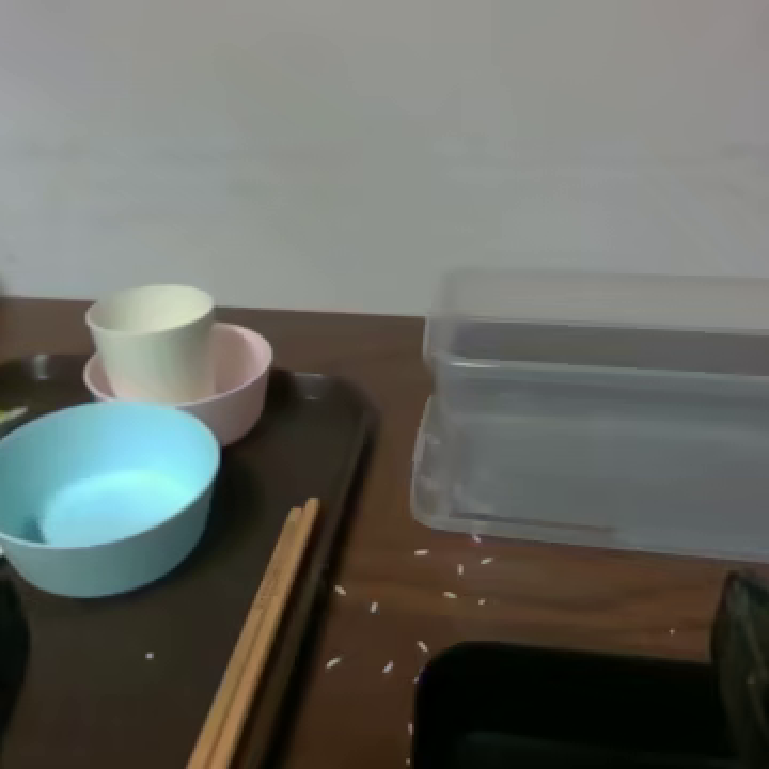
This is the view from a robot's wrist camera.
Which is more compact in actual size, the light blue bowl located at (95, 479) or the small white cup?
the small white cup
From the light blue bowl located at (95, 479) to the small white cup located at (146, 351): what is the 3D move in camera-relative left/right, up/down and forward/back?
right 27 millimetres, up 72 millimetres, forward 7 millimetres
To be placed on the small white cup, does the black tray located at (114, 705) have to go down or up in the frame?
up
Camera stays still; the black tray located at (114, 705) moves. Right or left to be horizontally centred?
right
